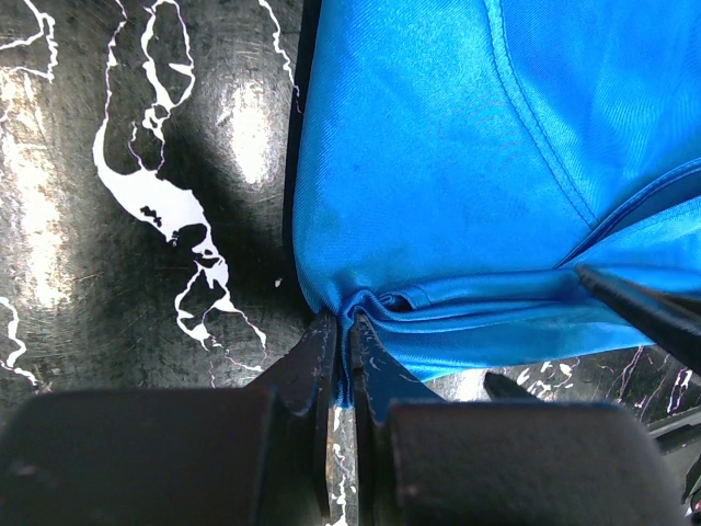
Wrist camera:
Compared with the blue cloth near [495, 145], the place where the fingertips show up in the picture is lower.
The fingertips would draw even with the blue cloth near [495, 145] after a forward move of 49 millimeters.
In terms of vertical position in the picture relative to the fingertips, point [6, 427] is further down.
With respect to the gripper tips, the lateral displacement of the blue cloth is 52 millimeters right.
